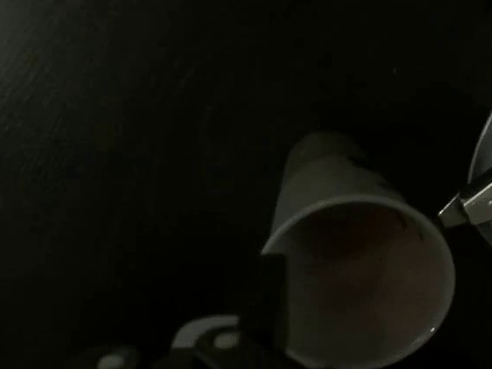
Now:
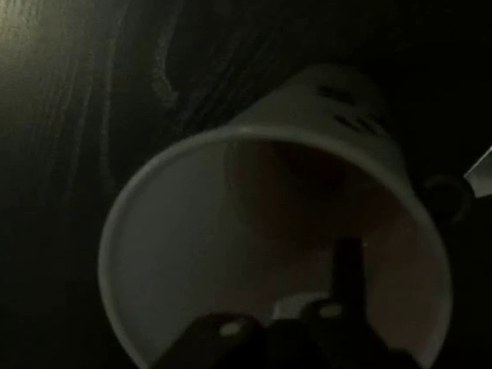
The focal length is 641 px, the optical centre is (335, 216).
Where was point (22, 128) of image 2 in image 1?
[85, 170]
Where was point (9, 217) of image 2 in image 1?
[63, 239]
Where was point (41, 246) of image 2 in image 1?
[87, 262]
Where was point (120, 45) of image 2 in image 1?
[173, 112]
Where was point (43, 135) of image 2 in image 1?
[102, 176]
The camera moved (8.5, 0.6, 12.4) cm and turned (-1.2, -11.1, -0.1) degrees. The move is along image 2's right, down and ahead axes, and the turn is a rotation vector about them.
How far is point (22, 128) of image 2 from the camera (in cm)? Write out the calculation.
Match in image 1: (85, 170)
Lens distortion: small
With the camera's turn undone = (85, 170) rotated by (1.2, 11.1, 0.1) degrees = (219, 159)
Parallax in x = 219 − 22 = 197 px
Pixels from centre = 219 − 335 = -116 px
Depth = (focal length × move right − pixels from centre × move ahead) / parallax = (641 × 8.5 − (-116) × 12.4) / 197 = (5448.5 − (-1438.4)) / 197 = 6886.9 / 197 = 35.0 cm
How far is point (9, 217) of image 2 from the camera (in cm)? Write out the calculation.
Match in image 1: (63, 239)
Lens distortion: small
With the camera's turn undone = (63, 239) rotated by (1.2, 11.1, 0.1) degrees = (200, 224)
Parallax in x = 200 − 9 = 191 px
Pixels from centre = 200 − 335 = -135 px
Depth = (focal length × move right − pixels from centre × move ahead) / parallax = (641 × 8.5 − (-135) × 12.4) / 191 = (5448.5 − (-1674)) / 191 = 7122.5 / 191 = 37.3 cm
